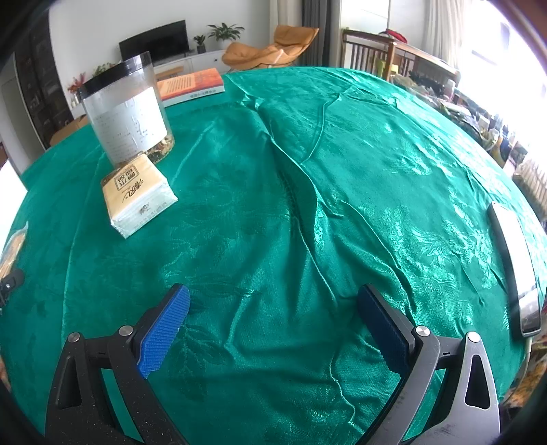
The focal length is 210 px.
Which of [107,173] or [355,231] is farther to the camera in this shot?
[107,173]

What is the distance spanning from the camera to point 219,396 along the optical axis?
7.8 cm

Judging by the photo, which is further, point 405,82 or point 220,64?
point 220,64

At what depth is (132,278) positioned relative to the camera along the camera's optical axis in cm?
11.7

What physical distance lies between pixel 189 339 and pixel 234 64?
199.0 cm

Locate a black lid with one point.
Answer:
[116, 75]

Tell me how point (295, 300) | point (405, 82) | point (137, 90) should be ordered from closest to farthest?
point (295, 300), point (137, 90), point (405, 82)

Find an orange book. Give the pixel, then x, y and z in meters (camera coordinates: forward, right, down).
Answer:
[191,86], at (0.299, -0.143, -0.258)

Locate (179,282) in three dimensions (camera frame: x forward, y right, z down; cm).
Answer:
(11.6, -5.5, 3.3)

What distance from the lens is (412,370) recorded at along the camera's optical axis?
0.044 metres

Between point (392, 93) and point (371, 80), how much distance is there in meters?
0.098

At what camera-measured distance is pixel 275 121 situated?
0.222m

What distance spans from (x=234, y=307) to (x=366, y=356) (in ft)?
0.253

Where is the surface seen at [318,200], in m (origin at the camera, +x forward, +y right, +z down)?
(0.139, 0.032, -0.018)

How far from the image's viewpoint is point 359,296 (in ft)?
0.338

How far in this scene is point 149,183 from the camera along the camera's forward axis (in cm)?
13.1

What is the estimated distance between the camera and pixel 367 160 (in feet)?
0.595

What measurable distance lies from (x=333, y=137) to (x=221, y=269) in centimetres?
17.8

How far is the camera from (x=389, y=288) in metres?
0.107
